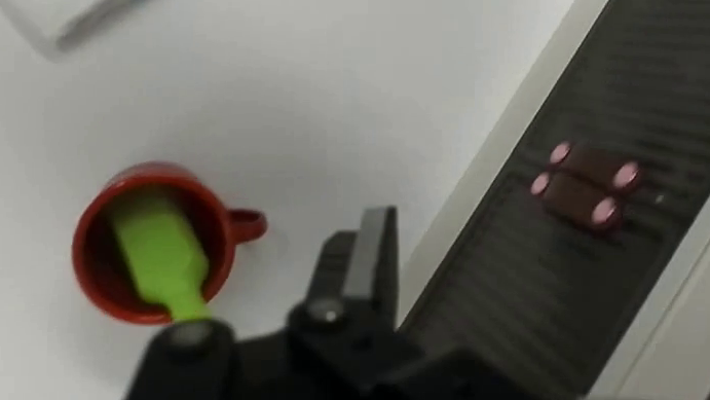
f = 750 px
Prompt: Can you tell me whether point 662,304 or point 271,277 is closer to the camera?
Response: Point 662,304

Prompt: How far does point 415,31 lie from the point of view of this shot?
Response: Approximately 55.1 centimeters

Prompt: What is the distance between the camera and point 340,302?
Response: Approximately 12.1 centimeters

Prompt: Estimate the distance between the camera and point 491,148.
Response: Approximately 57.7 centimeters

Prompt: Find the real distance, not the image one, between point 586,14 and point 340,302.
Response: Approximately 49.0 centimeters

Prompt: Tell me the distance between the camera and point 193,147.
Response: Approximately 53.6 centimeters

Prompt: Distance of point 586,14 from the lens?
Response: Approximately 55.0 centimeters

Prompt: distance from point 193,147 to point 415,31?
Response: Approximately 17.8 centimeters

